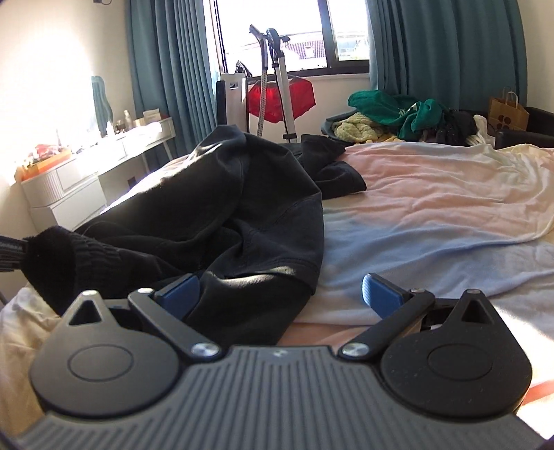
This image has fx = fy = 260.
Query: Say whether point (104,60) sits closer to the lens than point (209,384) does. Write 1 for yes and 0 for no.
Result: 0
Query: Say whether point (494,278) sits closer to the lens than point (439,122) does. Write 1 for yes and 0 for no.
Result: 1
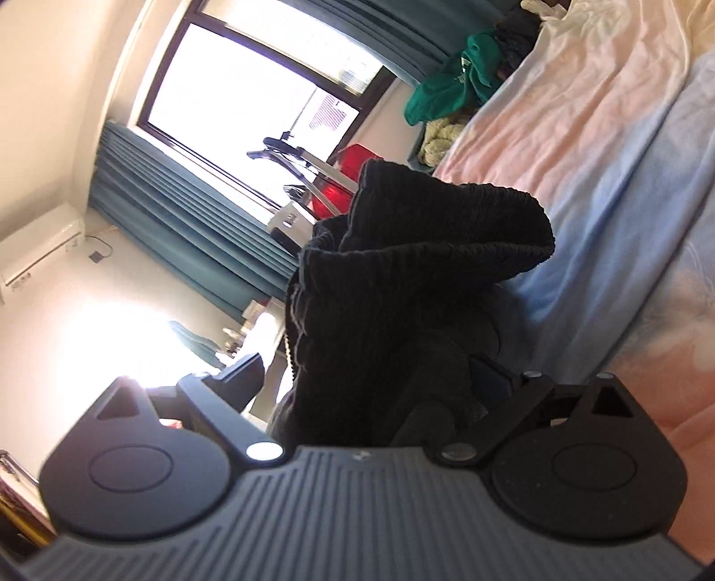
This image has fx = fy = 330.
Query: Say whether point (644,201) sits closer to the lens than point (435,149) does. Write 1 for yes and 0 for no.
Result: 1
Query: Say whether point (617,136) sits closer to the lens than point (400,35) does. Write 1 for yes and 0 for no.
Result: 1
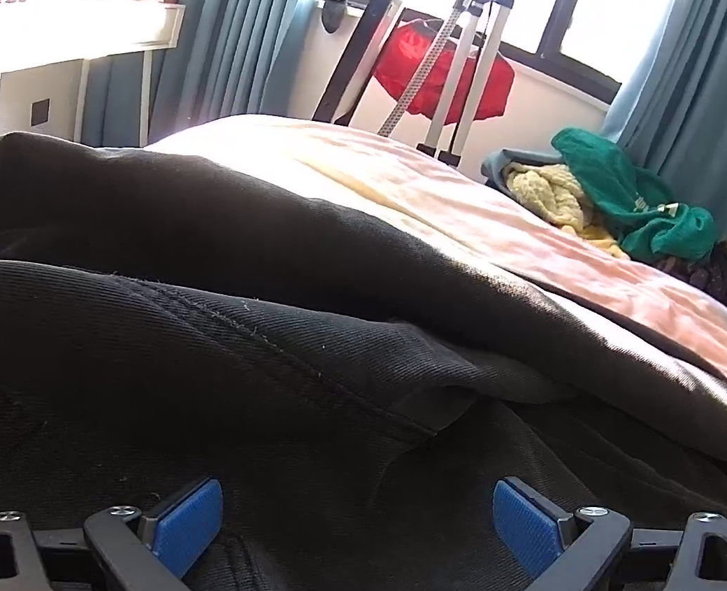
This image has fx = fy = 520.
Query: Say whether point (540,191) sits closer to the lens than point (256,385) does. Write 1 for yes and 0 for no.
Result: 0
Query: Say whether point (53,16) sits closer to the lens than point (181,126) does. Write 1 for yes and 0 for no.
Result: 1
